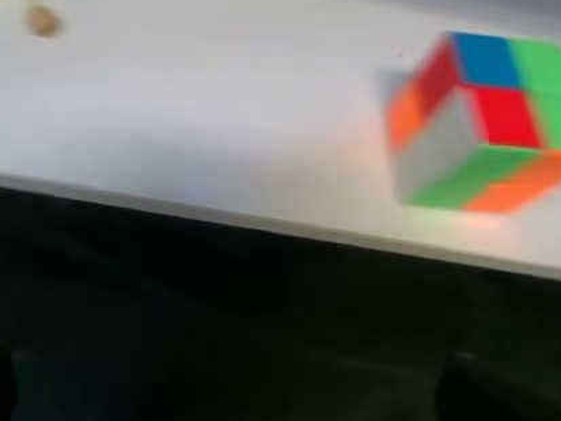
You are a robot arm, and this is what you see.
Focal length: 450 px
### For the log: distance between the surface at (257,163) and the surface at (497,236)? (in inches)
It comes to 4.8 in.

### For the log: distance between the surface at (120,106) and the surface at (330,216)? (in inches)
It comes to 4.3 in.

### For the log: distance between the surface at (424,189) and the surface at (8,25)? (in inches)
It comes to 8.2 in.

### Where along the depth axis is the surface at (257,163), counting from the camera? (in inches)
Around 8.1 in.

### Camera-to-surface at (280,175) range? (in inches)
I'd say 8.2 in.

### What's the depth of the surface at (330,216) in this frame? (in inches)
Looks like 8.1 in.

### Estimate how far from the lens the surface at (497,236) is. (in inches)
It's 9.0 in away.

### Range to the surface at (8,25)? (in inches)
Looks like 7.9 in.

